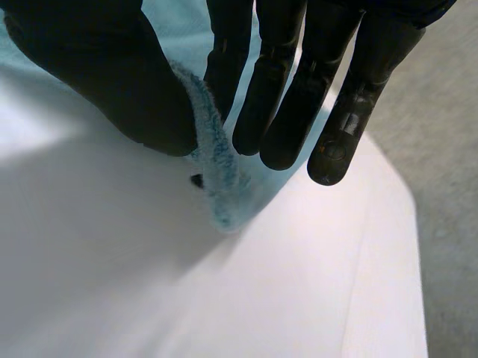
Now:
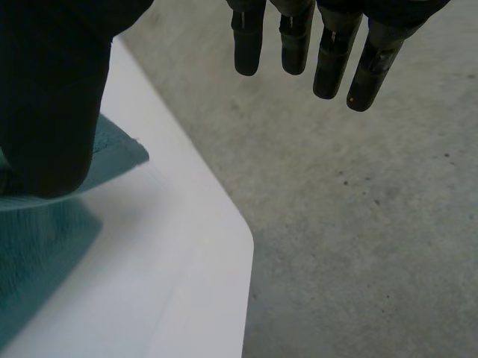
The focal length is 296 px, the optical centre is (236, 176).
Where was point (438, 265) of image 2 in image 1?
out of view
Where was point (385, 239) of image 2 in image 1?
out of view
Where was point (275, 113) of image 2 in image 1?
[443, 61]
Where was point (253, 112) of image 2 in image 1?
[414, 63]
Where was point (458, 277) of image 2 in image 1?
out of view
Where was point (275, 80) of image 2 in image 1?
[443, 23]
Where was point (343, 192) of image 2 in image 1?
out of view
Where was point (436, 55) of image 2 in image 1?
out of view
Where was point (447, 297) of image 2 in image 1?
out of view
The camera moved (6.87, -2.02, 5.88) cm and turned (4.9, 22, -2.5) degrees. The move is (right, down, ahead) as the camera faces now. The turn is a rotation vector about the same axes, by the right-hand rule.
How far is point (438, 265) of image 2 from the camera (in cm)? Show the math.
In image 1: out of view, so can't triangulate
Depth ≈ 58.6 cm
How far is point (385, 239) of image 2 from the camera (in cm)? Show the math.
In image 1: out of view, so can't triangulate
Depth ≈ 58.3 cm
